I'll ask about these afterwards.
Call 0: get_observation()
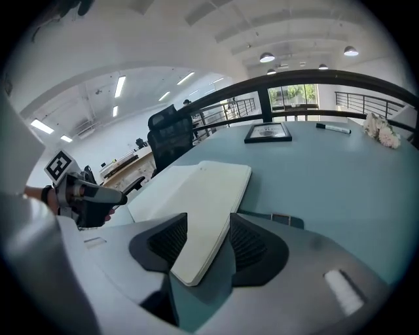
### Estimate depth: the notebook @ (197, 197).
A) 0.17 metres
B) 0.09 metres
A

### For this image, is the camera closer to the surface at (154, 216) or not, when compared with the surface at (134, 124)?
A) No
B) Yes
B

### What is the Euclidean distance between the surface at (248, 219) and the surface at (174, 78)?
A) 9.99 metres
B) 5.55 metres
B

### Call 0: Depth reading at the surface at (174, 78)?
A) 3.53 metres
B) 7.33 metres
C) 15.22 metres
A

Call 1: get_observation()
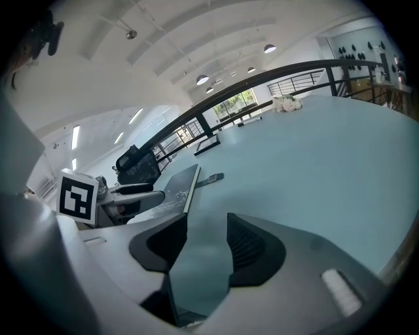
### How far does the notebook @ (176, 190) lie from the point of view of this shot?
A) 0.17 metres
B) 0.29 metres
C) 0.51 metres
B

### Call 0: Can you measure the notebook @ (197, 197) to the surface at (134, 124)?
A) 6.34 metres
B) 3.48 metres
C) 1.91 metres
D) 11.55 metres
A

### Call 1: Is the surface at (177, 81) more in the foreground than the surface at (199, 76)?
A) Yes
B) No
B

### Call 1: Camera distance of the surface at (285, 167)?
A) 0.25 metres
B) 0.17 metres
B

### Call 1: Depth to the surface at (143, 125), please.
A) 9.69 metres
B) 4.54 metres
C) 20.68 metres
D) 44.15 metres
B

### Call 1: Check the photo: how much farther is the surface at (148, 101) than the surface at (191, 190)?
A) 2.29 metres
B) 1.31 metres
A

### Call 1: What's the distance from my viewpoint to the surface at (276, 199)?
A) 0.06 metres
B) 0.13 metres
B

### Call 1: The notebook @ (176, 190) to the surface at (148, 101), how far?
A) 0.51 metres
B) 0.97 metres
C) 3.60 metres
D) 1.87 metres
C

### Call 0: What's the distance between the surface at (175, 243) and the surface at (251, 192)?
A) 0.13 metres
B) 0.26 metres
A

